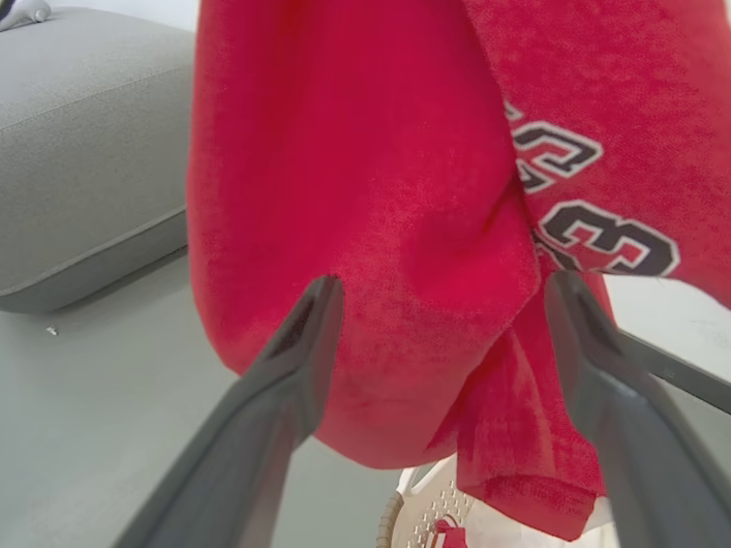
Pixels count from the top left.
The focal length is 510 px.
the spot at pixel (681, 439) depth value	6.3 centimetres
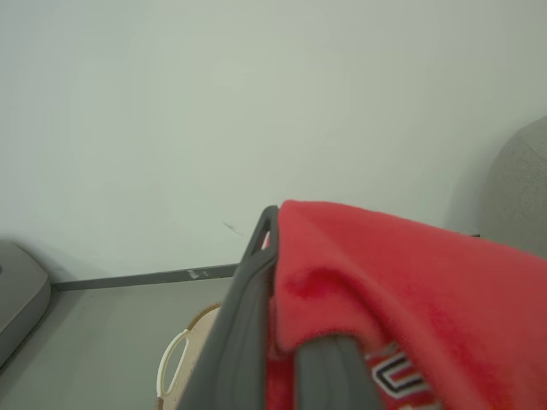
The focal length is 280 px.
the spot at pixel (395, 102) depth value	46.1 centimetres
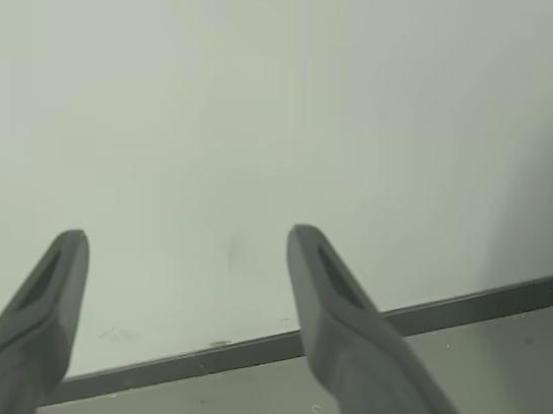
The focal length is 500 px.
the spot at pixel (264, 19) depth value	34.2 centimetres
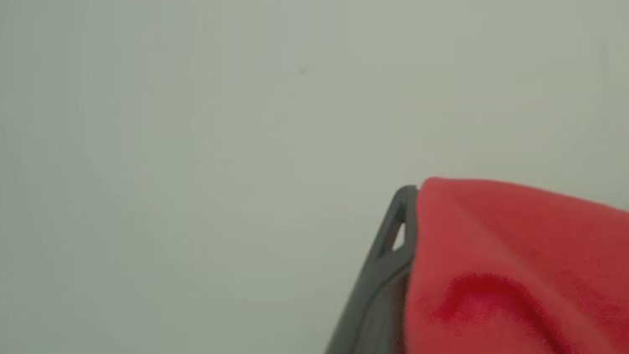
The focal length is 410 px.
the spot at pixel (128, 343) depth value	41.9 centimetres
